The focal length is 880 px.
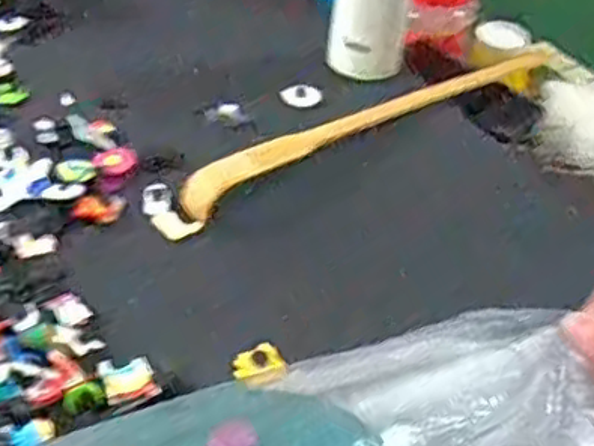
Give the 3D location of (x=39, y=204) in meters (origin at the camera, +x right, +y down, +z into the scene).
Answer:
(-0.176, -0.012, 0.610)

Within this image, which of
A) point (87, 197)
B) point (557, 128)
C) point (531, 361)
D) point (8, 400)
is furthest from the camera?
point (557, 128)

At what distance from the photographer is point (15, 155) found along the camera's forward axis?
0.655m

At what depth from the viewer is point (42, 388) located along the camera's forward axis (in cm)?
49.1

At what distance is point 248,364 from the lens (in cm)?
52.6

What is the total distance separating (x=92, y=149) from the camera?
2.184 ft

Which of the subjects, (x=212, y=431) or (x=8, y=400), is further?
(x=8, y=400)

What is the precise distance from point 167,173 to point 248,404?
30.8 centimetres

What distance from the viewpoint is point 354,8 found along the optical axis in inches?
29.80

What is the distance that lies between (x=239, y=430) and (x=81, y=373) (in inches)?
6.52

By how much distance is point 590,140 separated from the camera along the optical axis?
924 millimetres

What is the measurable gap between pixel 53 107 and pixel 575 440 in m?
0.496

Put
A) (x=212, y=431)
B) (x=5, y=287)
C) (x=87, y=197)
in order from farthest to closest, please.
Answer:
(x=87, y=197)
(x=5, y=287)
(x=212, y=431)

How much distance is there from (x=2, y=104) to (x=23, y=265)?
0.656 feet

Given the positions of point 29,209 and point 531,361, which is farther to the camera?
point 29,209

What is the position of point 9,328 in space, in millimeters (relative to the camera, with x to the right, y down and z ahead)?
(-166, 61, 514)

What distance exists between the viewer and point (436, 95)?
74.3cm

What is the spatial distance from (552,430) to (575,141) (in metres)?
0.578

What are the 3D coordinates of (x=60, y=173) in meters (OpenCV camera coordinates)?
(-0.170, -0.036, 0.641)

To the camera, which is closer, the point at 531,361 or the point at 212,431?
the point at 212,431

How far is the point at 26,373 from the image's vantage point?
49.5 cm

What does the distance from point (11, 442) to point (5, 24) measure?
45.7 centimetres

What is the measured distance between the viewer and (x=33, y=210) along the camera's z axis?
0.607m
